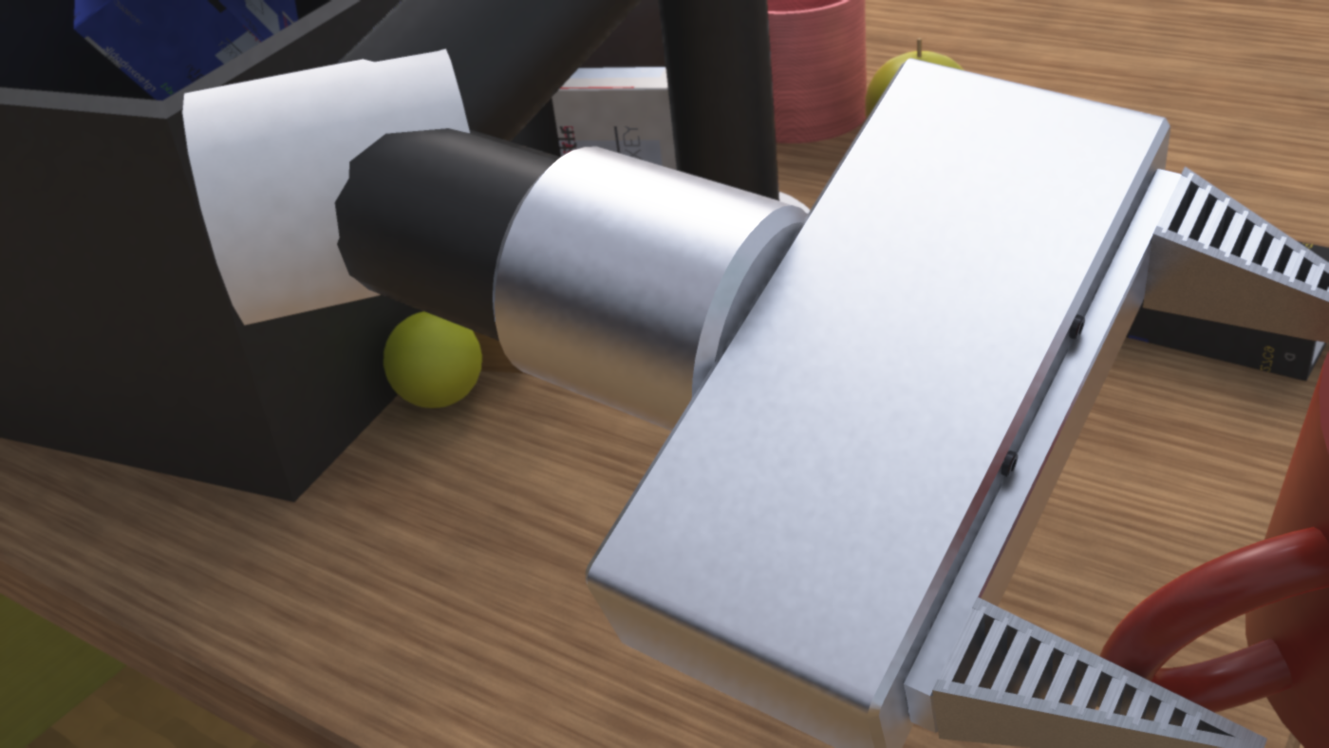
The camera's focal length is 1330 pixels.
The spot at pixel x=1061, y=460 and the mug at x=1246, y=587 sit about 5.7cm from each other.
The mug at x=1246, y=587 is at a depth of 21.7cm.
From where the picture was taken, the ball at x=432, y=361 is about 56.9cm away.
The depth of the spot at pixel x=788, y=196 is 65.5cm.
